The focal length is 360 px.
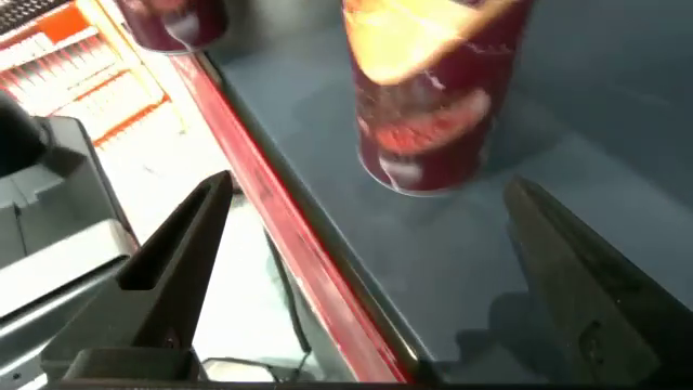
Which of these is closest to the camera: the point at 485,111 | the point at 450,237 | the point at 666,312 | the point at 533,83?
the point at 666,312

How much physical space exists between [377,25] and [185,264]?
0.088 m

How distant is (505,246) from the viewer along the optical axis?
0.164 m

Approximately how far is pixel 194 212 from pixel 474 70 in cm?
9.6

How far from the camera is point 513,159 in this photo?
0.186 metres

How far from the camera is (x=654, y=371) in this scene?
0.063m

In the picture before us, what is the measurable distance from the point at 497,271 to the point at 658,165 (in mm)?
102

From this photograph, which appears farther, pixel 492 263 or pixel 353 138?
pixel 353 138

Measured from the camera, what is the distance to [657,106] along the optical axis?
19.1cm

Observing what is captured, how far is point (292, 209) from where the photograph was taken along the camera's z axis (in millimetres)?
187

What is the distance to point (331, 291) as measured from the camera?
0.551ft

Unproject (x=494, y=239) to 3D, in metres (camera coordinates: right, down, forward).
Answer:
(0.070, 0.021, 0.166)

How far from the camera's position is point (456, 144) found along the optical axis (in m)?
0.145

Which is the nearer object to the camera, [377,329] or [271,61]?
[377,329]

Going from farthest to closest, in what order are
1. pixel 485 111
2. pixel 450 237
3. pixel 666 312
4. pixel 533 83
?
pixel 533 83 → pixel 450 237 → pixel 485 111 → pixel 666 312

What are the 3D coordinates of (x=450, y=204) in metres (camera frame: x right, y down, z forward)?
(0.053, 0.005, 0.178)

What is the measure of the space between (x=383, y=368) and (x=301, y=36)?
0.227 metres

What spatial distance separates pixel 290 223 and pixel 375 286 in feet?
0.186

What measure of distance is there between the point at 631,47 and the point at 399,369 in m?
0.233

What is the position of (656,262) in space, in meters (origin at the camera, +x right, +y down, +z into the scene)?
(0.136, 0.030, 0.153)

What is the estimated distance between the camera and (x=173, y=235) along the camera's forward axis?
0.092 meters

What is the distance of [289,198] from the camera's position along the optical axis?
190mm
